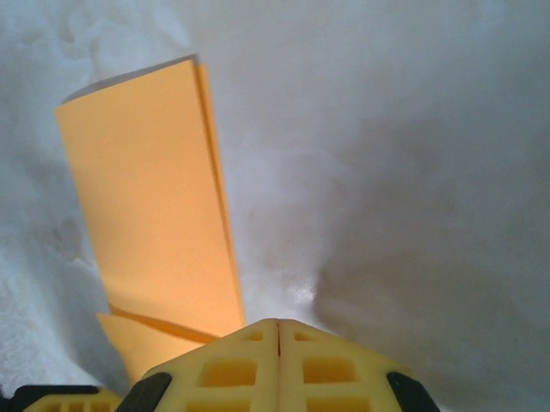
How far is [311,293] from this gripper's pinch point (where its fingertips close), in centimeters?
1.5

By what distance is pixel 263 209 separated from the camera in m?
0.100

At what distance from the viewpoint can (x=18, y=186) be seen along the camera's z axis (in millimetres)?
220

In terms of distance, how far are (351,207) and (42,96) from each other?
169mm

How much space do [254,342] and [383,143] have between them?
5.3 cm

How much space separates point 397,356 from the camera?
8.6 cm

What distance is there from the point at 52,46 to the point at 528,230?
0.612ft

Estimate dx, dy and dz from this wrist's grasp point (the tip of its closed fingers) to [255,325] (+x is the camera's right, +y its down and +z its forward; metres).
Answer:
(-0.006, -0.006, -0.008)

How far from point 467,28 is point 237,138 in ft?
0.200

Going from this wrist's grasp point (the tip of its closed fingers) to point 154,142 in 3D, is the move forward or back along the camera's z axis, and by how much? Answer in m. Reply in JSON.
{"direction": "forward", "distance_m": 0.029}

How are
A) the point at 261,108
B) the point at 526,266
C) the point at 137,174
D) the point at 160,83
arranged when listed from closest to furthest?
the point at 526,266 < the point at 261,108 < the point at 160,83 < the point at 137,174

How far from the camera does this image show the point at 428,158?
7.0cm

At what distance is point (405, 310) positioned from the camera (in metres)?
0.081

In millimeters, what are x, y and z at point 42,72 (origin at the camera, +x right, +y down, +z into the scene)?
(-112, -66, 161)

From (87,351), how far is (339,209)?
217 mm

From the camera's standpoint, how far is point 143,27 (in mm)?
111

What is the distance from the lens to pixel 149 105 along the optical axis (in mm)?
119

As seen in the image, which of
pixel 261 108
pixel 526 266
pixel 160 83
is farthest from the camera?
pixel 160 83

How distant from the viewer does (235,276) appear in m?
0.115

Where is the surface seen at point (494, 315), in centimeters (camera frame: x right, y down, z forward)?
(4.6, 2.2, 7.0)

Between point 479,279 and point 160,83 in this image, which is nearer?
point 479,279

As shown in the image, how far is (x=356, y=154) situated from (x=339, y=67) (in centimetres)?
2.0

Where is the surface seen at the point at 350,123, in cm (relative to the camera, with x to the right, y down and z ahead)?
(1.7, -2.0, 7.8)

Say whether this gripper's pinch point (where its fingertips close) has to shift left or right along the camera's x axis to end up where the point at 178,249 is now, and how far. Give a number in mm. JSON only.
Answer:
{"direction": "left", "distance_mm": 38}

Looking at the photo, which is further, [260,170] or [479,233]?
[260,170]

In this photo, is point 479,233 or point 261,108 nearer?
point 479,233

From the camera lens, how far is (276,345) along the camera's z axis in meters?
0.075
